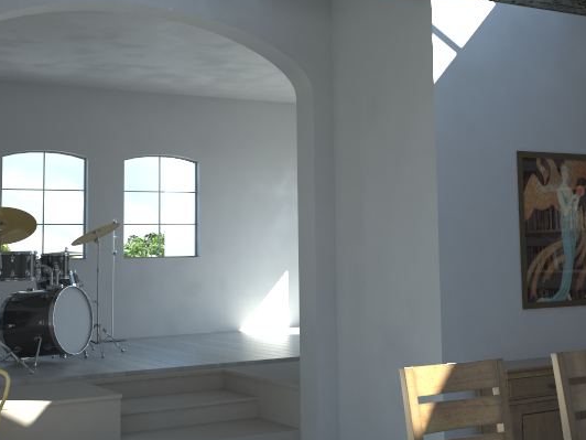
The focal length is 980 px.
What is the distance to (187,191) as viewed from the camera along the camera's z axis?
486 inches

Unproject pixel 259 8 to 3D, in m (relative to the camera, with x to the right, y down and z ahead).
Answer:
(-0.24, -1.52, 6.99)

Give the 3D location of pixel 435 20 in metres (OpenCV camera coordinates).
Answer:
(0.91, -1.28, 6.15)

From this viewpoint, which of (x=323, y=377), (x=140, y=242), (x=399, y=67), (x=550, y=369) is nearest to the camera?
(x=550, y=369)

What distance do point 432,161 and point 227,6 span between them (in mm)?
1907

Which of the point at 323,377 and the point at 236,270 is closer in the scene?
the point at 323,377

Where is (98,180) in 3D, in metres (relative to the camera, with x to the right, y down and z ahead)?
(-2.27, -0.48, 11.71)

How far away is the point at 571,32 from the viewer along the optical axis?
671 cm

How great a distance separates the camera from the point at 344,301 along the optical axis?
7095 mm

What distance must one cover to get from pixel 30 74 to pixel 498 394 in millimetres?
8270

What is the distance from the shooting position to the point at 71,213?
1166cm

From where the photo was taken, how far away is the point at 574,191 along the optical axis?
665 cm

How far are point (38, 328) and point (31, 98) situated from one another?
11.3 ft

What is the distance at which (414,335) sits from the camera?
20.7ft

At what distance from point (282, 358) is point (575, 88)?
3762mm

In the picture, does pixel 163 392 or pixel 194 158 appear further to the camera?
pixel 194 158

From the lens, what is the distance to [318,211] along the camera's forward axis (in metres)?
7.15

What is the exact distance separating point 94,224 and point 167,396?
13.2ft

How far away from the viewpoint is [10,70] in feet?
34.7

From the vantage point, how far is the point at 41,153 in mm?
11517

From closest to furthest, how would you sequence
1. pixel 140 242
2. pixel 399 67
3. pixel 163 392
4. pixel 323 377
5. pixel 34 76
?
pixel 399 67, pixel 323 377, pixel 163 392, pixel 34 76, pixel 140 242

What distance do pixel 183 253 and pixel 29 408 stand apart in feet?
18.1

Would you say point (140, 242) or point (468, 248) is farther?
point (140, 242)
